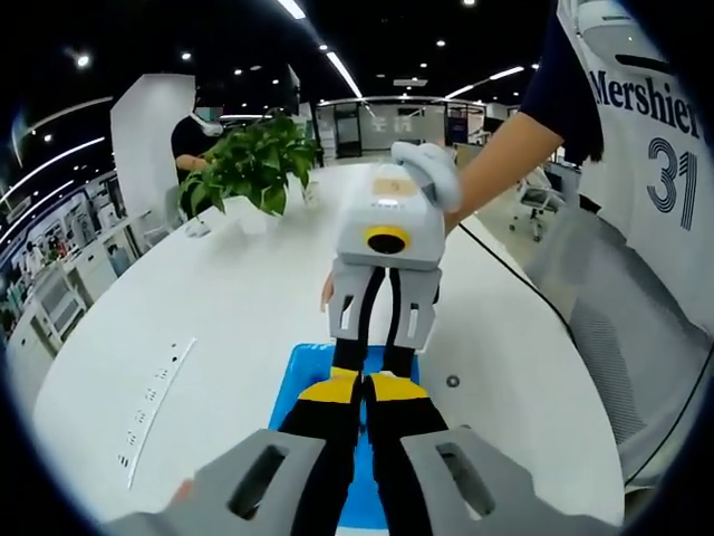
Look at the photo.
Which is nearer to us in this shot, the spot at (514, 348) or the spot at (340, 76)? spot at (514, 348)
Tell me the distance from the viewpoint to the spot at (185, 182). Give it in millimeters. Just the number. 468
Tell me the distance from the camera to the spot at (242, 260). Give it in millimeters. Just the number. 503
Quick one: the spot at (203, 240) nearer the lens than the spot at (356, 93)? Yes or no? Yes
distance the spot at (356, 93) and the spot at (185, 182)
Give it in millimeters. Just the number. 5884
